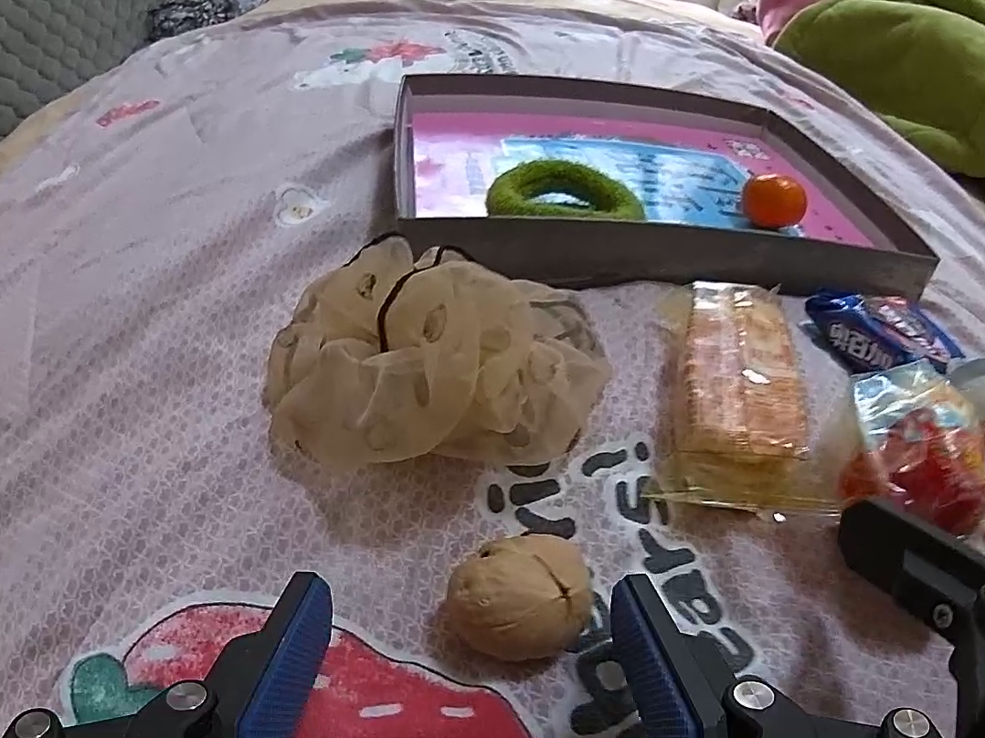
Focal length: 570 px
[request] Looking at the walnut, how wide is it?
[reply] Approximately 3.3 cm
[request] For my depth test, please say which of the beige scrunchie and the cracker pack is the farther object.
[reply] The cracker pack
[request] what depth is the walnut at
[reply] Approximately 11.3 cm
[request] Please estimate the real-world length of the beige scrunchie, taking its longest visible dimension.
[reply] Approximately 9.4 cm
